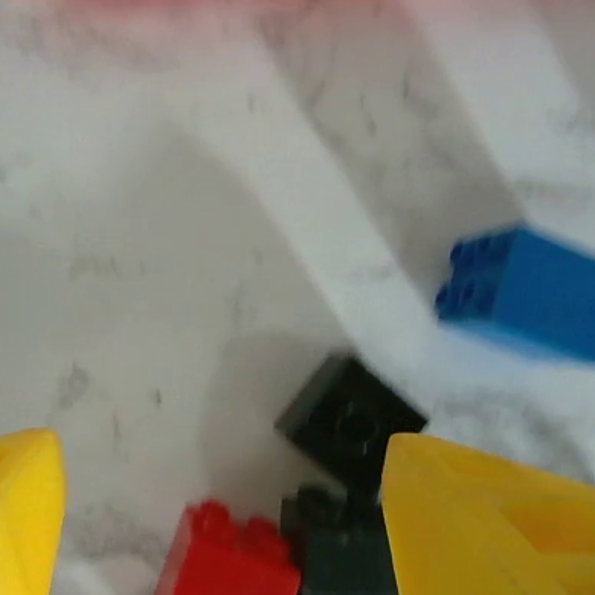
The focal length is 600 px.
Operator: If the arm must stay on the far side of the small black brick at (x=351, y=417) from the red brick at (x=221, y=585), which side of the small black brick at (x=351, y=417) should it be on, left or right? Format: JSON
Robot: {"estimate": "right"}
Operator: Compared with the small black brick at (x=351, y=417), which side edge of the frame is the red brick at (x=221, y=585) farther from, left or right? Format: JSON
Robot: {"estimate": "right"}
